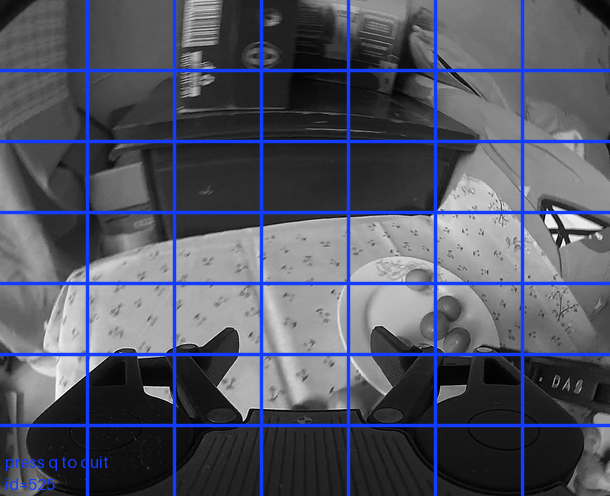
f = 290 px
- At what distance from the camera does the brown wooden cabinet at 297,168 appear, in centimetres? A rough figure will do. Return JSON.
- {"result_cm": 34}
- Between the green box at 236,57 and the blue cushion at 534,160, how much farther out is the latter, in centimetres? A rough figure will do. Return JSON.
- {"result_cm": 6}
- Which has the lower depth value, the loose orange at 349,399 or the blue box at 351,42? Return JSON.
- {"result": "loose orange"}
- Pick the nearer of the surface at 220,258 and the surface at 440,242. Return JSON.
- {"result": "surface at 220,258"}
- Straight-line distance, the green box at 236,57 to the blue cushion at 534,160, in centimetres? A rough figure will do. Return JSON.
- {"result_cm": 38}
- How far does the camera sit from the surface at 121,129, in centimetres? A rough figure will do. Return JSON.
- {"result_cm": 22}
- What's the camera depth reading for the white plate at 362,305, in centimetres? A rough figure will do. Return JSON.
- {"result_cm": 31}
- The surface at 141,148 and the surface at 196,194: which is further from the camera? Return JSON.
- {"result": "surface at 196,194"}
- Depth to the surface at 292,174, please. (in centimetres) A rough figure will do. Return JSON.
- {"result_cm": 34}
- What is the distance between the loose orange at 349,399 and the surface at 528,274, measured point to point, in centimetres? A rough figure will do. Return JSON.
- {"result_cm": 31}
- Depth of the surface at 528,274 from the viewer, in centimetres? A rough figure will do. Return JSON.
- {"result_cm": 31}
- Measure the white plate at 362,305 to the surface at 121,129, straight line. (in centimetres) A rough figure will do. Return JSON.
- {"result_cm": 32}
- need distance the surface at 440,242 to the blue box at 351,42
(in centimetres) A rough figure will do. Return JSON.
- {"result_cm": 40}
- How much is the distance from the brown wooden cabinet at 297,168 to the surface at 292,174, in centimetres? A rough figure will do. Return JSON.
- {"result_cm": 1}
